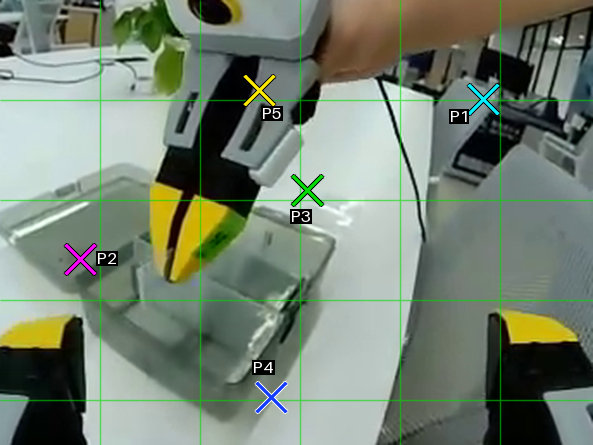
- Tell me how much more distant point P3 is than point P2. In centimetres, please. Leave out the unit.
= 24.4
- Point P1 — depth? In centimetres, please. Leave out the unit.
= 104.8
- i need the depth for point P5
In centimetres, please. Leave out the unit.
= 17.7
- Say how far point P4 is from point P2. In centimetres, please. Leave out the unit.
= 15.9
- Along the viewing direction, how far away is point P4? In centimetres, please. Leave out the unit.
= 21.0
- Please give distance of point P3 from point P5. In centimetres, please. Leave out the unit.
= 29.4
